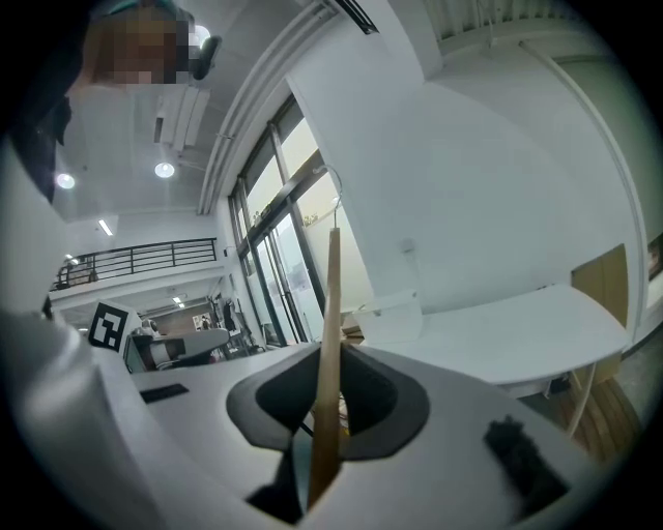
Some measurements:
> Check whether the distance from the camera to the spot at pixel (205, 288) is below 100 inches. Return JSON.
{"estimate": false}
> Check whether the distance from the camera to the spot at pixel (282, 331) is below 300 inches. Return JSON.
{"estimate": true}
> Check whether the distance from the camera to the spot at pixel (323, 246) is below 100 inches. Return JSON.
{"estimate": true}
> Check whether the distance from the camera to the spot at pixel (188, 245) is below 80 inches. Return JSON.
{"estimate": false}
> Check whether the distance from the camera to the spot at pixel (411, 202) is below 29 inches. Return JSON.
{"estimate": false}
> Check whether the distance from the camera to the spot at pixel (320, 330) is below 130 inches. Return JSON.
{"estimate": true}
